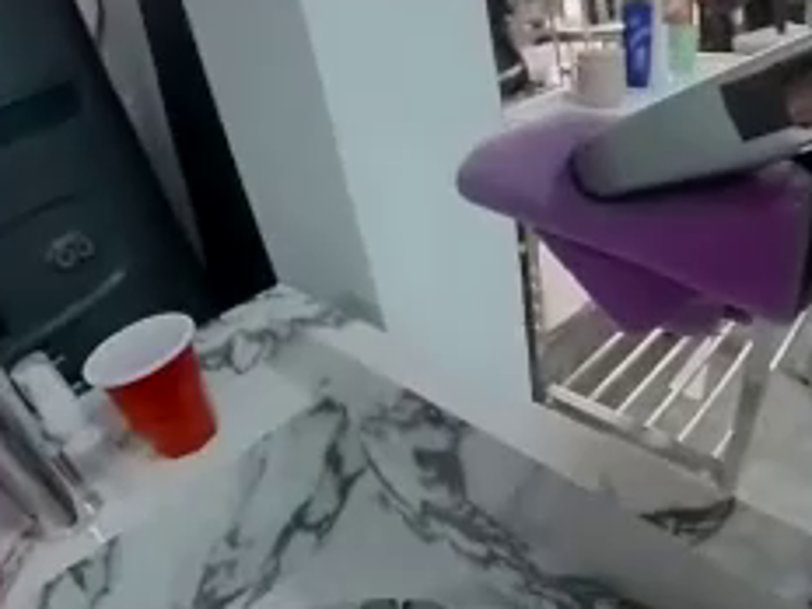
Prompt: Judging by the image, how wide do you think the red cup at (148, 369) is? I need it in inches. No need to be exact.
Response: Around 2 inches across.

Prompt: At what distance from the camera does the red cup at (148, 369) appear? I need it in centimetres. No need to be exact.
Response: 29 centimetres.

